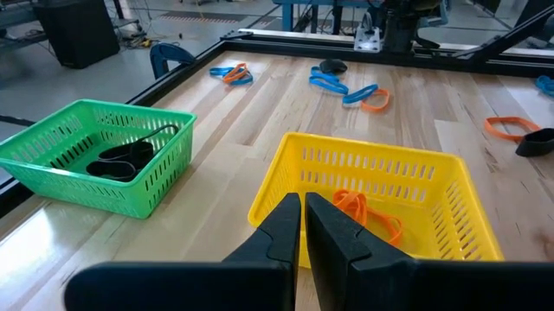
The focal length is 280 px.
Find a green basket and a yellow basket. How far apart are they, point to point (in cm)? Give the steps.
Green basket: pixel (95, 164), depth ≈ 27.9 cm
Yellow basket: pixel (381, 199), depth ≈ 26.6 cm
Offset across the image ≈ 28.3 cm
Depth offset = 27.9 - 26.6 = 1.3 cm
Total distance = √(offset across the image² + depth offset²) = √(28.3² + 1.3²) = 28.3 cm
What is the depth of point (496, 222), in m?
0.248
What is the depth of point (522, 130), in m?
0.366
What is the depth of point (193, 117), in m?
0.284
